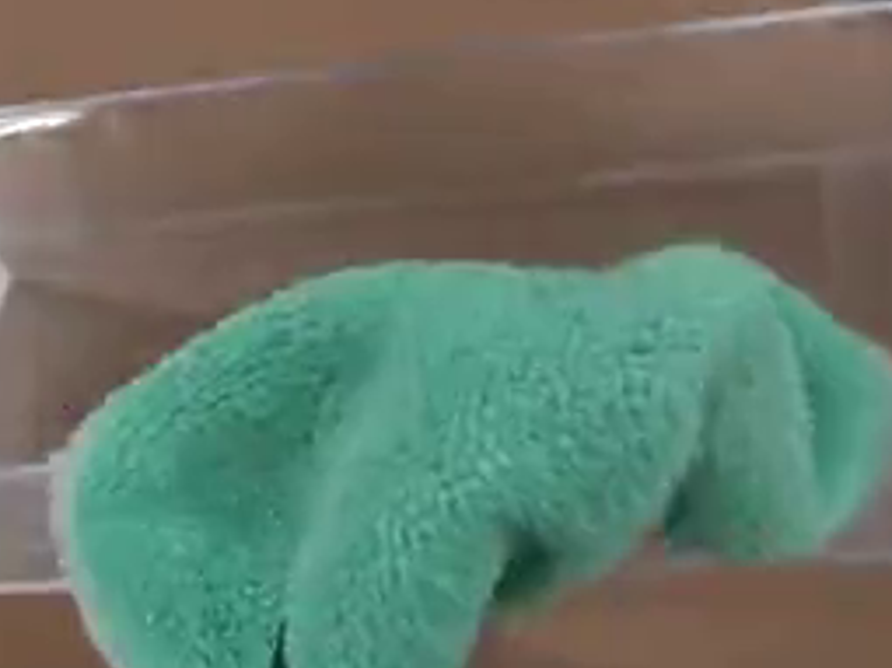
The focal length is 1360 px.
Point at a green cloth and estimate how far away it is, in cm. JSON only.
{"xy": [407, 449], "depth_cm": 13.3}
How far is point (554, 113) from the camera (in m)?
0.391
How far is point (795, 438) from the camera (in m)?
0.138
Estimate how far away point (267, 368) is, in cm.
14.5
